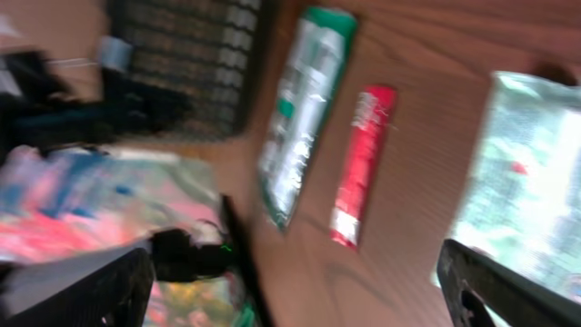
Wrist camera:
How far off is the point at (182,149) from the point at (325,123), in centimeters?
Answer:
distance from the point at (325,123) to the point at (182,149) is roughly 95.0 centimeters
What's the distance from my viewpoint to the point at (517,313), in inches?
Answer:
From the viewpoint of this photo, the point at (517,313) is 2.5 inches away.
